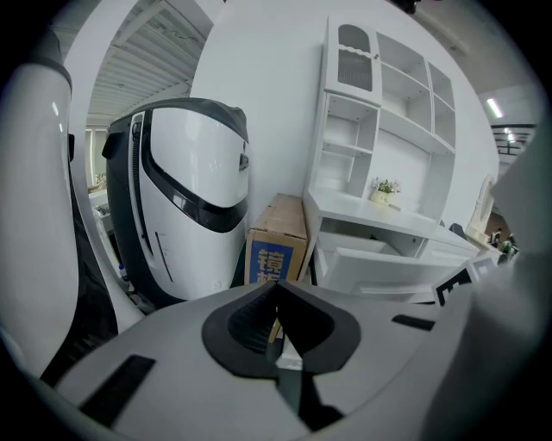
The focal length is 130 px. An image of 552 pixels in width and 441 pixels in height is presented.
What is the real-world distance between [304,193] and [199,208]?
0.542 metres

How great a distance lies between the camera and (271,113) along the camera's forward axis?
2.339 ft

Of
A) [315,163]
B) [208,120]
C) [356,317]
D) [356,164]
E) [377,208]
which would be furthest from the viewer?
[356,164]

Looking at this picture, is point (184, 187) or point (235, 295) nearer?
point (235, 295)

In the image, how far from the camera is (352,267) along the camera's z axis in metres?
0.182

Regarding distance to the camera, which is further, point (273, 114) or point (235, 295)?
point (273, 114)

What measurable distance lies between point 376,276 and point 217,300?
0.245 m

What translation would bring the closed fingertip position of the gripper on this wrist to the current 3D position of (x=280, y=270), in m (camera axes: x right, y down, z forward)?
(0.006, 0.090, 0.237)

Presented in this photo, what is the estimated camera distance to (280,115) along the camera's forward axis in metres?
0.712

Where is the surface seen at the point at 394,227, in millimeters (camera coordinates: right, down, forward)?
(313, 22, 274)

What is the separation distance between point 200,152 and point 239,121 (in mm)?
236

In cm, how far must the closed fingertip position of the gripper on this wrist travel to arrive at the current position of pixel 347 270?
13.1

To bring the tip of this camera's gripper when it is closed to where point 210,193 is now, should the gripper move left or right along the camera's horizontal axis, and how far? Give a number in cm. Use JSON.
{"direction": "left", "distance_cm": 21.8}

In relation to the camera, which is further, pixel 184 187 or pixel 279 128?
pixel 279 128

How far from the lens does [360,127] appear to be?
0.629 meters

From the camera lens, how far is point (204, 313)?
0.190ft

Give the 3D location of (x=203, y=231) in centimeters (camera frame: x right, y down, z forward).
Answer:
(-24.3, 4.0, 40.3)

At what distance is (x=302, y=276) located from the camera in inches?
14.31

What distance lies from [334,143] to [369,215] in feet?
1.329

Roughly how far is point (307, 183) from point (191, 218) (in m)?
0.580

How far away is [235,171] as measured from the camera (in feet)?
1.578

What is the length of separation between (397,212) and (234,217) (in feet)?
2.688

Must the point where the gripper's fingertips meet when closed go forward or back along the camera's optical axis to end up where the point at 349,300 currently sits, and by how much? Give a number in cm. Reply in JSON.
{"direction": "back", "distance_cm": 4.2}

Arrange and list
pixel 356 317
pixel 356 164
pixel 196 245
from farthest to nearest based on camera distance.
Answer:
pixel 356 164 > pixel 196 245 > pixel 356 317

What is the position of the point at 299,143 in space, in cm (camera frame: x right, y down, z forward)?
(15.4, -48.9, 76.1)

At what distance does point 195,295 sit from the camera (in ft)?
1.554

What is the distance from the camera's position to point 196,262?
424 millimetres
